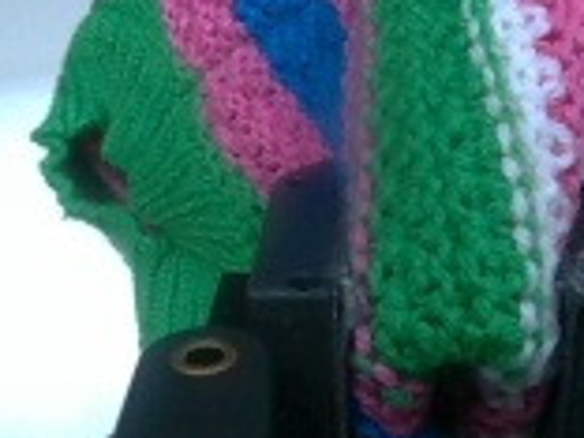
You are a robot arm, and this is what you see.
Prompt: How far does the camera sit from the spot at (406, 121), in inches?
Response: 3.2 inches

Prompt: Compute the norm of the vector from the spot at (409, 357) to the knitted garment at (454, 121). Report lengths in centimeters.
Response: 2.3 centimeters

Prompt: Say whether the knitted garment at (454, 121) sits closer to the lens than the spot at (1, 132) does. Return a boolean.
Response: true

